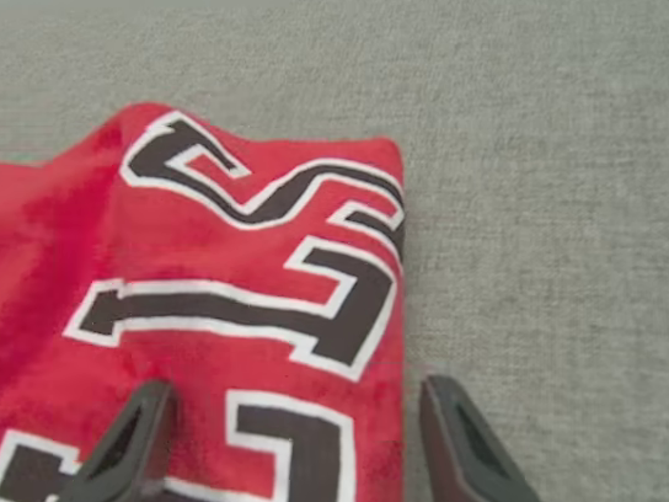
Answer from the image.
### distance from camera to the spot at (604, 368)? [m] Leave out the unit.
0.11

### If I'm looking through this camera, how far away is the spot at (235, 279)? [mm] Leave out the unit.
103

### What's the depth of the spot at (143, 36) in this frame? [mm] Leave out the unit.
266

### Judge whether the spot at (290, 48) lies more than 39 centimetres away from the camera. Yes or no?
No

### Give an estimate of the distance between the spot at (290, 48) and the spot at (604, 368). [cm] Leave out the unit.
16

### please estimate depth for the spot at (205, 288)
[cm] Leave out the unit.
10

